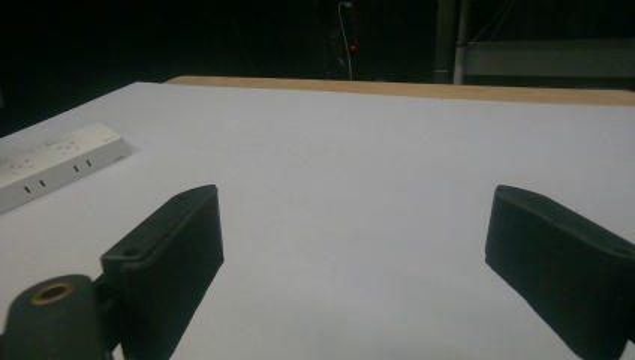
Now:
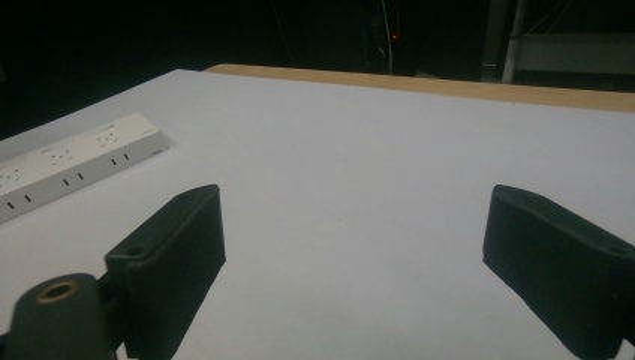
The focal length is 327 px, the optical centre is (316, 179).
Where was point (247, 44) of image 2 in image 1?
[209, 57]
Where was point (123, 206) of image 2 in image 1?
[88, 207]
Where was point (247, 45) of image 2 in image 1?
[209, 59]
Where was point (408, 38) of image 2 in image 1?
[365, 48]
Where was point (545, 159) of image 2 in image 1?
[464, 142]
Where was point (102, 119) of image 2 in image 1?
[61, 131]
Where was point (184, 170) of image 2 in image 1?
[147, 172]
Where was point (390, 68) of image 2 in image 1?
[350, 77]
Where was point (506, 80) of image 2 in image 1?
[457, 84]
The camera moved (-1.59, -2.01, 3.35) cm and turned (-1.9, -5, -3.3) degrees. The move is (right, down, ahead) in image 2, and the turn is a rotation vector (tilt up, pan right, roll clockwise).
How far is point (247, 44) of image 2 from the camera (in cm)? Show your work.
Match in image 1: (209, 57)
Lens distortion: small
Without the rotation = (209, 57) rotated by (1.9, 5, 3.3) degrees = (246, 42)
Shift in y = 42 − 44 = -2 px, too small to triangulate
Estimated depth ≈ 152.7 cm
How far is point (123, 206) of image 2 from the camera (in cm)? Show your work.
Match in image 1: (88, 207)
Lens distortion: small
Without the rotation = (88, 207) rotated by (1.9, 5, 3.3) degrees = (128, 183)
Shift in y = 183 − 206 = -23 px
Pixels from centre = 183 − 179 = 4 px
Depth = (focal length × move down − pixels from centre × move ahead) / shift = (327 × (-2.01) − 4 × 3.35) / (-23) = (-657.27 − 13.4) / (-23) = -670.67 / (-23) = 29.2 cm
